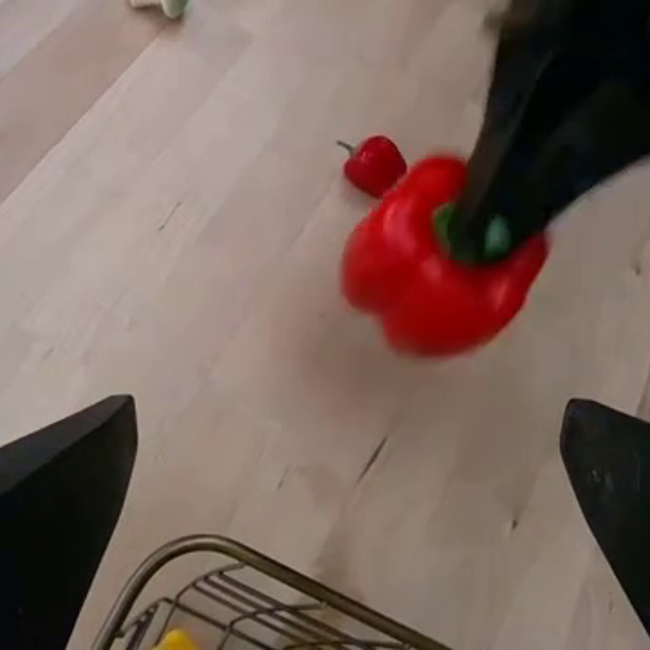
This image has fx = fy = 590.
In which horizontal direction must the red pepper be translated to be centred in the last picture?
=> Left
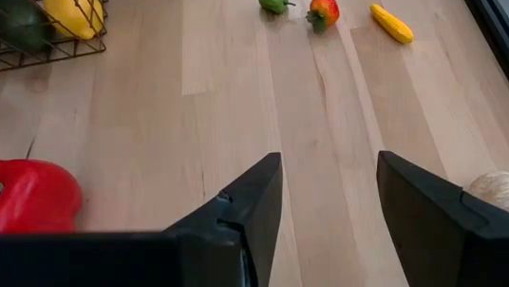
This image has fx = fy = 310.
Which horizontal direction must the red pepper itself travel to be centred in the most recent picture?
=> Right
